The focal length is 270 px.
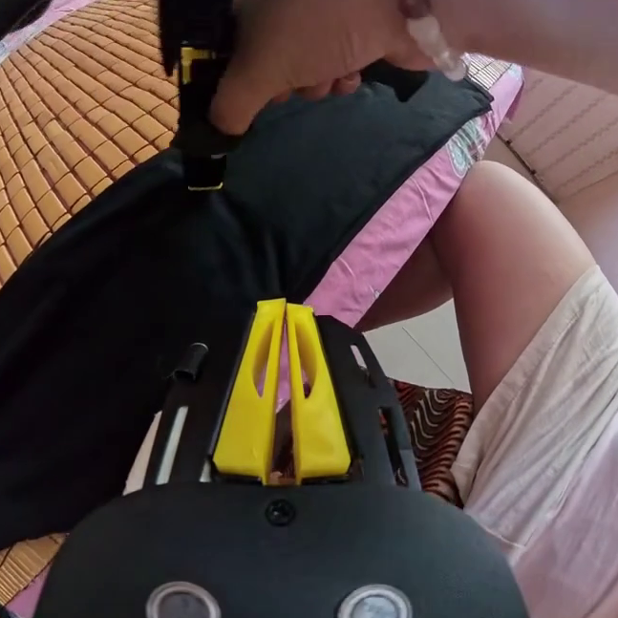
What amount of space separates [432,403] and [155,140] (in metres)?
0.427

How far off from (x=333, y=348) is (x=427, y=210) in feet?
0.892

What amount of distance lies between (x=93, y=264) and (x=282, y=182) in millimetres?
170

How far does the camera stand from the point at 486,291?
0.275 metres

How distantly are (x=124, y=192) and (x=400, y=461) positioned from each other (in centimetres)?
25.3

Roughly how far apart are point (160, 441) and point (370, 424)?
0.192 ft

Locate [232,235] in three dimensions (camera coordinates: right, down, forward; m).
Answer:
(-0.058, -0.057, 0.196)

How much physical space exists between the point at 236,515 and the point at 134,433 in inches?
6.45

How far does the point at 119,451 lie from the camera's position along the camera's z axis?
5.93 inches

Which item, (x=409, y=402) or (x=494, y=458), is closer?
(x=494, y=458)

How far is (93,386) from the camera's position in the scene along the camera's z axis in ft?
0.499

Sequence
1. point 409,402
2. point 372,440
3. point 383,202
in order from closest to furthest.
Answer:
point 372,440 → point 383,202 → point 409,402

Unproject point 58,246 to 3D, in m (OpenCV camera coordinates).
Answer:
(-0.202, -0.049, 0.154)

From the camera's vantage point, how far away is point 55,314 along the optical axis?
0.492 feet

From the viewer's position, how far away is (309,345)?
0.099 m

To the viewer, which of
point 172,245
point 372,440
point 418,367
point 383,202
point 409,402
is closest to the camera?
point 372,440

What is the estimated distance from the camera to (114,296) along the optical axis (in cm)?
16.6

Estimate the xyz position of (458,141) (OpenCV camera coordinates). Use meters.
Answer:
(0.225, -0.242, 0.315)

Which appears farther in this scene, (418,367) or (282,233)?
(418,367)

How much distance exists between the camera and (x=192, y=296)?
182mm

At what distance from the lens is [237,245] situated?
0.643 feet

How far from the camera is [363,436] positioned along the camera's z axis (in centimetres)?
6.8

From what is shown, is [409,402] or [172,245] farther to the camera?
[409,402]
